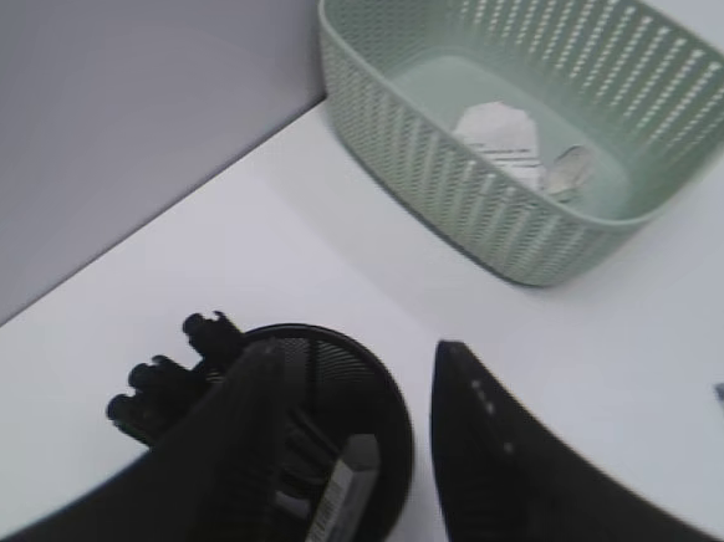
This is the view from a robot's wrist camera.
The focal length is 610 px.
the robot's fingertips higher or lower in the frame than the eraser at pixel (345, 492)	higher
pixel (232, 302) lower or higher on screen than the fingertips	higher
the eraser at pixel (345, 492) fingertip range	8.5 cm
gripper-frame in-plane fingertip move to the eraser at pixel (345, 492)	0.3 cm to the left, 7.0 cm down
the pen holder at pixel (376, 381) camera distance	20.8 cm
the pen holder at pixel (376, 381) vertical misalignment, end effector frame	4.9 cm down
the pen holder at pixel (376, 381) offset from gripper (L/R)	0.7 cm to the right
